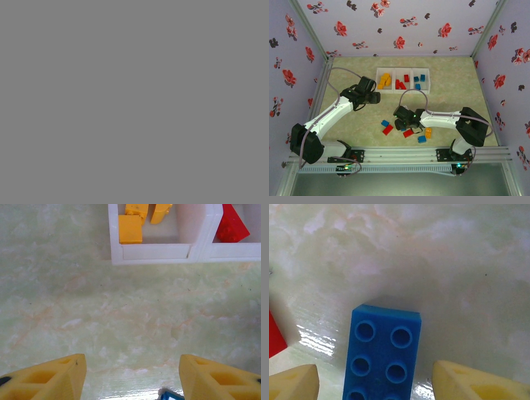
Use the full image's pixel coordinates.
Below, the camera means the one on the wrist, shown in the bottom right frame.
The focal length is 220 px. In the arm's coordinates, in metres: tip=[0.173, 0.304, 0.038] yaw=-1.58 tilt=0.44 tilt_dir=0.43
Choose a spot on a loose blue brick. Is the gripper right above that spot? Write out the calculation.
Loose blue brick: pixel (383, 348)
Spot straight below the gripper: (377, 366)
Error right in the picture ≈ 0.002 m
Error up in the picture ≈ 0.009 m
Picture right, in the arm's axes = (cos(yaw), sin(yaw)) = (cos(-1.58), sin(-1.58)) = (-0.009, -1.000)
Picture up, in the arm's axes = (-sin(yaw), cos(yaw)) = (1.000, -0.009)
Move = error right × picture right + error up × picture up = 0.002 × (-0.009, -1.000) + 0.009 × (1.000, -0.009) = (0.009, -0.002) m
Target = tip + move = (0.173, 0.304) + (0.009, -0.002) = (0.182, 0.302) m
Length of the move = √(0.009² + (-0.002)²) = 0.009 m
Lined up (within 0.02 m)? 0.009 < 0.02, so yes
